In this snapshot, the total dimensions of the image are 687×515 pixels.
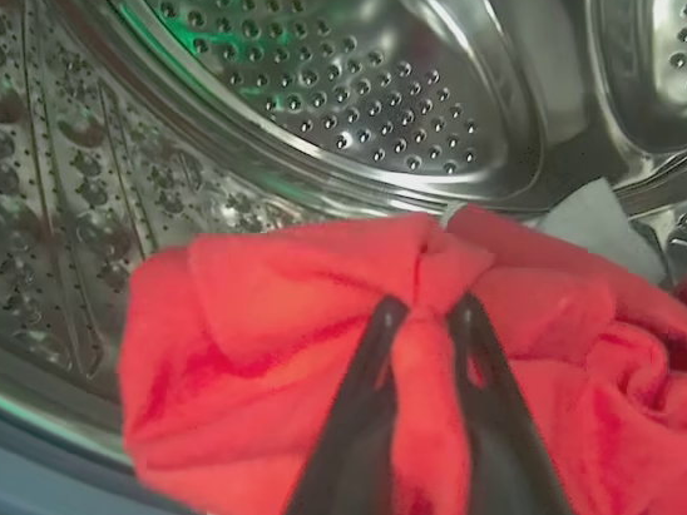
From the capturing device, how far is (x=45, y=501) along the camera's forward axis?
6.47 inches

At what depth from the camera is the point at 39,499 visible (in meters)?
0.164

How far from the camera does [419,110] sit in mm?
396

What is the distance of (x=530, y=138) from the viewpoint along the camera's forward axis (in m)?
0.386

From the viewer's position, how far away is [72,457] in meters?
0.177

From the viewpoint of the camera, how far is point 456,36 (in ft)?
1.196

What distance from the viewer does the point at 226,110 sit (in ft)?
1.331

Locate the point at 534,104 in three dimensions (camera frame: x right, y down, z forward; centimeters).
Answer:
(12.2, -9.7, 37.5)

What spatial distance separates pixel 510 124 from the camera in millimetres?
387

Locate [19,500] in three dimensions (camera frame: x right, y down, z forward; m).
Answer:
(-0.080, 0.061, 0.162)

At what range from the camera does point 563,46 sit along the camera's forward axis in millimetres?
348
